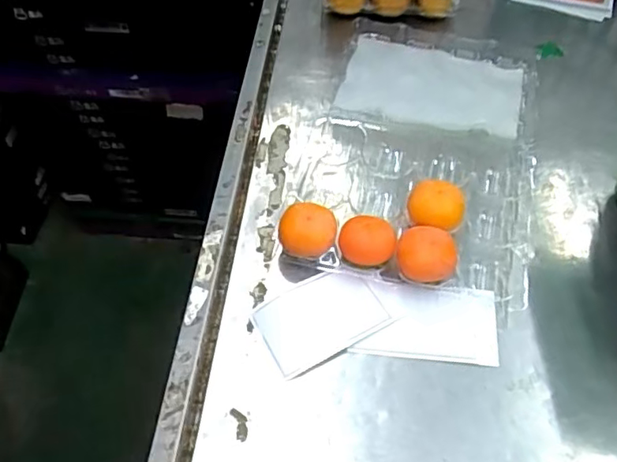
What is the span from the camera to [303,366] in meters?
0.471

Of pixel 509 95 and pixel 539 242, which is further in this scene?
pixel 509 95

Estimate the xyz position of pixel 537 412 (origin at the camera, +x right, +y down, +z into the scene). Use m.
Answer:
(0.177, 0.141, 0.446)

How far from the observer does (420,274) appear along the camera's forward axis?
1.592 feet

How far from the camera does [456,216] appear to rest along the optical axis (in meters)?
0.512

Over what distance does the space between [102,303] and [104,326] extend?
0.067m

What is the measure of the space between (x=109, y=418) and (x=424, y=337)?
1058 mm

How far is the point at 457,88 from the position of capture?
649 mm

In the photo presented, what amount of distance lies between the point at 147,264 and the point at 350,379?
1104 mm

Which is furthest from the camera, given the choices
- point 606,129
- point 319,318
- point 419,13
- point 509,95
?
point 606,129

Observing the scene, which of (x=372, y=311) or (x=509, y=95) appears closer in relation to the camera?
(x=372, y=311)

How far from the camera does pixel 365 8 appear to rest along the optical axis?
72.3 centimetres

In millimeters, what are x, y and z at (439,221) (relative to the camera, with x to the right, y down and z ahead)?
(114, -8, 505)

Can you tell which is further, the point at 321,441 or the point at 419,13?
the point at 419,13

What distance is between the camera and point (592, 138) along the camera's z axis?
832 millimetres

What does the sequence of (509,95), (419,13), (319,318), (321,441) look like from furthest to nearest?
1. (419,13)
2. (509,95)
3. (319,318)
4. (321,441)

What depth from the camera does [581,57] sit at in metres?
0.832

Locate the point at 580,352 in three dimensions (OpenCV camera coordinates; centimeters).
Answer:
(22.4, 10.0, 47.4)

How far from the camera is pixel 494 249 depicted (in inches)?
20.36

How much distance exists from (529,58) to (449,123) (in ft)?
0.494

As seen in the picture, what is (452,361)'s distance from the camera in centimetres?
47.2

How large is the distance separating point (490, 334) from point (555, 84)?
1.802 ft

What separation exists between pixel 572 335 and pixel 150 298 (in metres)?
1.104
